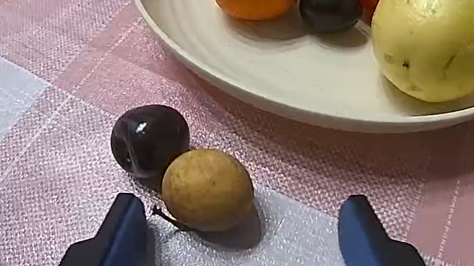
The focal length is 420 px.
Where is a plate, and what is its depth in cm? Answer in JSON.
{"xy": [290, 72], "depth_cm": 15.9}
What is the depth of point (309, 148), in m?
0.143
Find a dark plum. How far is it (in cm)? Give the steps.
Position in the image: (150, 137)
Endpoints: (121, 166), (177, 110)
Size in the image = sqrt((177 - 121)^2 + (166 - 110)^2) = 79 px
Actual size: about 2.5 cm
Depth = focal length * actual size / size in the image = 420 * 2.5 / 79 = 13.3 cm
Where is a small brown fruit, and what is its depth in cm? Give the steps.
Position in the image: (207, 189)
Endpoints: (161, 190), (253, 190)
Size in the image = 253 - 161 = 92 px
Actual size: about 2.6 cm
Depth = focal length * actual size / size in the image = 420 * 2.6 / 92 = 11.9 cm
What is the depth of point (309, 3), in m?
0.161
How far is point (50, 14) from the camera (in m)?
0.191
